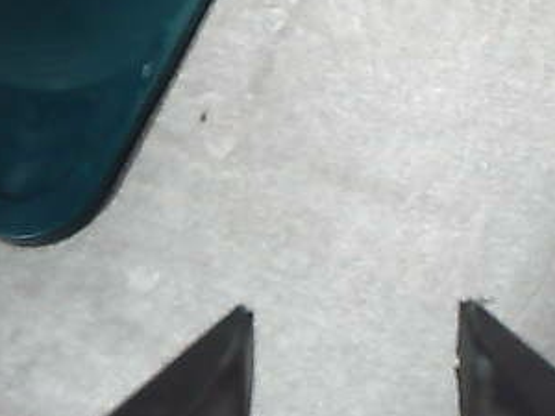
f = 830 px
<question>Camera-to-spot at 463,69 range in mm? No need to be exact. Format: JSON</question>
<answer>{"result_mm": 288}</answer>
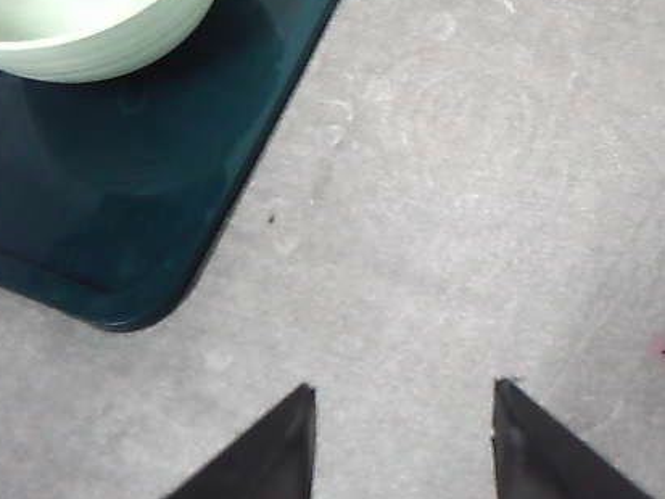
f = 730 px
<question>Camera-to-spot at 171,55 range in mm? No need to be exact. Format: JSON</question>
<answer>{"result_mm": 334}</answer>
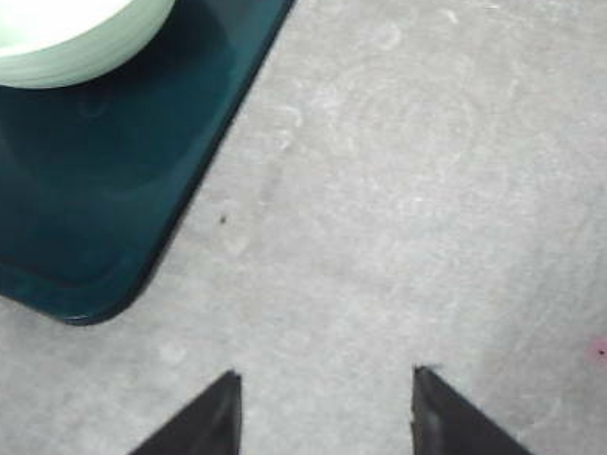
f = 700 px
<question>Camera-to-spot at 404,113 range in mm? No need to be exact. Format: JSON</question>
<answer>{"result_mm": 310}</answer>
